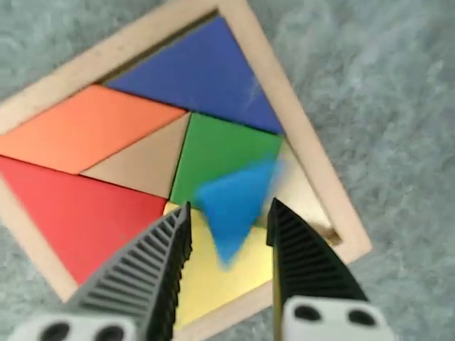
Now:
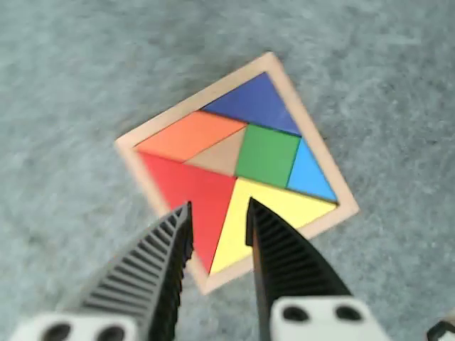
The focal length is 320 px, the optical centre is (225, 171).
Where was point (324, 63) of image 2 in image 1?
out of view
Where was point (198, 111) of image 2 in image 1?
[97, 86]
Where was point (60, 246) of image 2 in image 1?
out of view
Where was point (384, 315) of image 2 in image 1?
out of view
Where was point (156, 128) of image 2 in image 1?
[23, 117]
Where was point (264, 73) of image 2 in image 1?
[217, 12]
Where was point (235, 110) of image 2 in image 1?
[163, 82]
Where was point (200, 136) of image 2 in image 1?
[102, 129]
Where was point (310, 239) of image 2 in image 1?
hidden
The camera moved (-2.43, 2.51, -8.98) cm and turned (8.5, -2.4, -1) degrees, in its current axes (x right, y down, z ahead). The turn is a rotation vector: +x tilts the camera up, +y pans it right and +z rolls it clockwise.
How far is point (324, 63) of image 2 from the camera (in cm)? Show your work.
Same point in image 1: out of view, so can't triangulate
Depth by eye ≈ 21.7 cm
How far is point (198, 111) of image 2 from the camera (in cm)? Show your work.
Same point in image 1: (97, 86)
Lens distortion: small
Corrected for the turn = (97, 86) rotated by (-8.5, 2.4, 1) degrees = (117, 134)
Disparity in x = 117 - 198 = -81 px
Pixels from centre = 117 - 225 = -108 px
Depth = (focal length · move right - pixels from centre · move ahead) / disparity = (320 · (-2.43) - (-108) · (-8.98)) / (-81) = (-777.6 - 969.84) / (-81) = -1747.44 / (-81) = 21.6 cm
